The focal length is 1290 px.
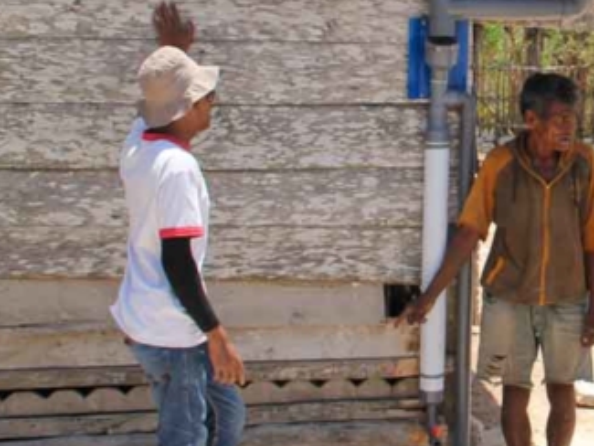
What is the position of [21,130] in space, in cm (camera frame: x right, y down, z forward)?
(-95, -32, 451)

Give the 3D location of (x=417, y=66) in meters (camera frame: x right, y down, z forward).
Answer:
(0.44, -0.57, 4.65)

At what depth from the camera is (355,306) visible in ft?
16.1

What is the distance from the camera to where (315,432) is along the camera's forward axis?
16.2 feet

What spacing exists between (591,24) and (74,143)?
2.05 meters

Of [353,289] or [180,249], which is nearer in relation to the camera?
[180,249]

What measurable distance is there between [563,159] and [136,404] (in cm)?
184

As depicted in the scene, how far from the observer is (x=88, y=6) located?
447 centimetres

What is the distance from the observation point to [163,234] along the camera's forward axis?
3.72 metres

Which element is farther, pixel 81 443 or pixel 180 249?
pixel 81 443

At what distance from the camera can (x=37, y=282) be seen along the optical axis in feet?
15.4

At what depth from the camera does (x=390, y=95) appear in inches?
184

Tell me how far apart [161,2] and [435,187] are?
1175 millimetres

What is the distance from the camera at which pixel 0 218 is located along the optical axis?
4.57 m

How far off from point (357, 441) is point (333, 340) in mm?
401

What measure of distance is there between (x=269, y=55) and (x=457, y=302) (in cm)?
122

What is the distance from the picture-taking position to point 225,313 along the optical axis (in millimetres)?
4794

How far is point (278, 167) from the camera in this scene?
4645 mm

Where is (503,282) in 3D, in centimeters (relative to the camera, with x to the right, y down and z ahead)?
(76, 22, 473)

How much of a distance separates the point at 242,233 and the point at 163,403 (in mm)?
883
